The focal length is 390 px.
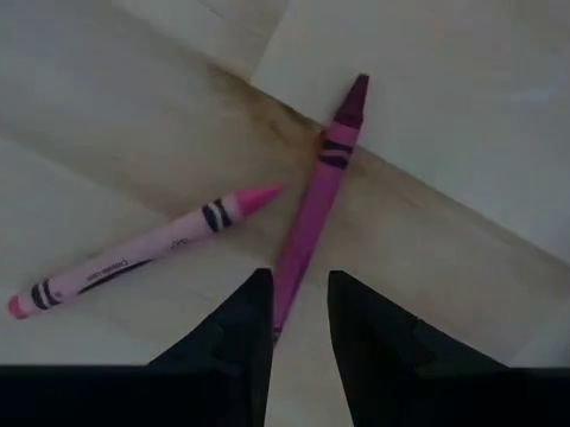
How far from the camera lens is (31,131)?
0.344ft

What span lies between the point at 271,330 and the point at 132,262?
2.00 inches

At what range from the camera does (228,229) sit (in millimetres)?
116

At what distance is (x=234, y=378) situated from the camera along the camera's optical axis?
0.163 feet

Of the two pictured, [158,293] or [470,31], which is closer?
[470,31]

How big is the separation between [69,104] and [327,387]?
12.4 cm

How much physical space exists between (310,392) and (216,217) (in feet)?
0.25

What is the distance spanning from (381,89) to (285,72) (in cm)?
2.7

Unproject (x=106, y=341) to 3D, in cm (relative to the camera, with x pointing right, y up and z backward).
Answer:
(-6.1, -4.4, -12.9)

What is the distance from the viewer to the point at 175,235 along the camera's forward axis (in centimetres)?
11.3

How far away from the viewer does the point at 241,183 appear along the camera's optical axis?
0.11m

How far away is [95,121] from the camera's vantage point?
0.10m

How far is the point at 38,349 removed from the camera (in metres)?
0.13

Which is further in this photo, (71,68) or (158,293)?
(158,293)

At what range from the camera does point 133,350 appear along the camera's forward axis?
5.13 inches

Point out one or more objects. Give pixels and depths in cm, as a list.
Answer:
- pink crayon (138,253): 11.4 cm
- magenta crayon (314,214): 11.4 cm

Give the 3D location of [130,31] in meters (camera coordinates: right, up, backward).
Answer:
(-0.040, 0.047, -0.098)
